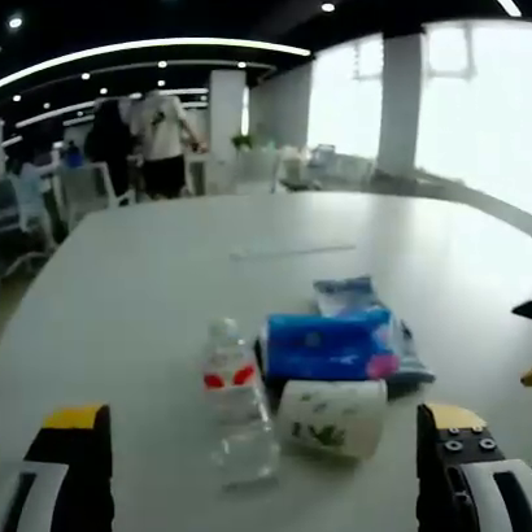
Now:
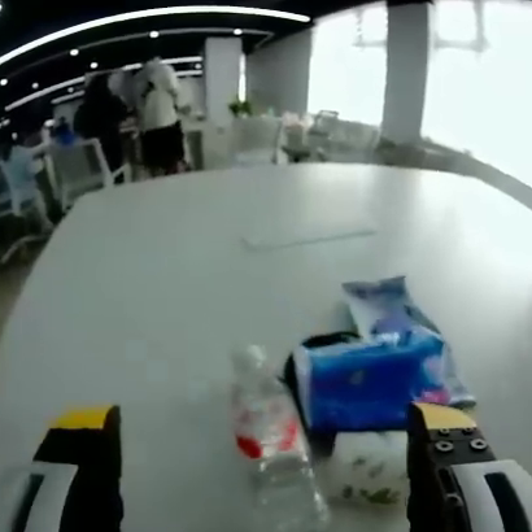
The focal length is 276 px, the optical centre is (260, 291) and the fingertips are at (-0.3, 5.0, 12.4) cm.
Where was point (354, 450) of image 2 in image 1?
[301, 389]
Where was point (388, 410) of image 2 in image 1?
[340, 367]
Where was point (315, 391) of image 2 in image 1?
[272, 346]
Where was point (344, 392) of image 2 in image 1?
[299, 350]
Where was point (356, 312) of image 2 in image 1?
[322, 304]
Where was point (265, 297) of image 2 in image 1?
[245, 294]
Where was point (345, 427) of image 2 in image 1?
[298, 376]
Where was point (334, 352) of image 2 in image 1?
[291, 317]
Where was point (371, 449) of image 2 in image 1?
[317, 388]
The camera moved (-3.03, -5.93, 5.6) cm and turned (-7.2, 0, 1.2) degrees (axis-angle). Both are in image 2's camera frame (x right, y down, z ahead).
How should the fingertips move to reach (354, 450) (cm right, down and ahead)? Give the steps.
Same point in image 1: (301, 389)
Lens distortion: too large to triangulate
Estimated depth ~ 16.0 cm
Right of the camera ~ 6.5 cm
Down from the camera ~ 11.1 cm
Offset = (right, down, depth) - fingertips = (6.5, 11.1, 16.0) - (-0.3, 5.0, 12.4) = (6.8, 6.1, 3.6) cm
Between the fingers? no
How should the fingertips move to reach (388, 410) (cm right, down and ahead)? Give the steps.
Same point in image 1: (340, 367)
Lens distortion: too large to triangulate
Estimated depth ~ 19.5 cm
Right of the camera ~ 10.6 cm
Down from the camera ~ 9.9 cm
Offset = (right, down, depth) - fingertips = (10.6, 9.9, 19.5) - (-0.3, 5.0, 12.4) = (10.9, 4.9, 7.1) cm
Between the fingers? no
